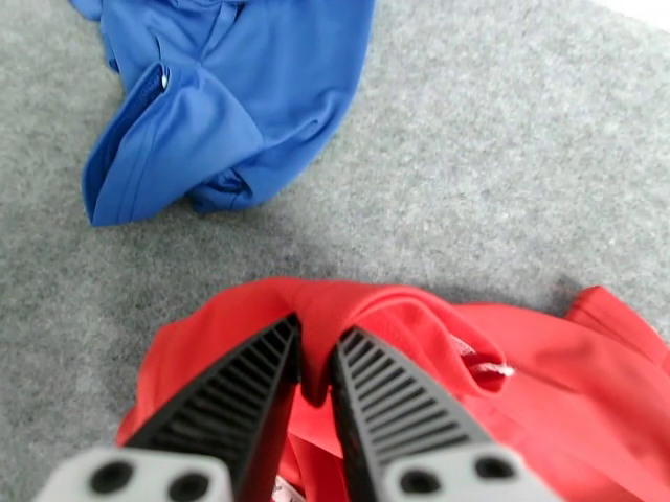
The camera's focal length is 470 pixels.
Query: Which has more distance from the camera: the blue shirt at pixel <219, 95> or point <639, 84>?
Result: point <639, 84>
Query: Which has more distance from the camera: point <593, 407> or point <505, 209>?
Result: point <505, 209>
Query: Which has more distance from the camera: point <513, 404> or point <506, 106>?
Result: point <506, 106>
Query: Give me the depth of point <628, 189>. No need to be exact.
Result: 32 cm
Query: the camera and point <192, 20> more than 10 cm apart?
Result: yes
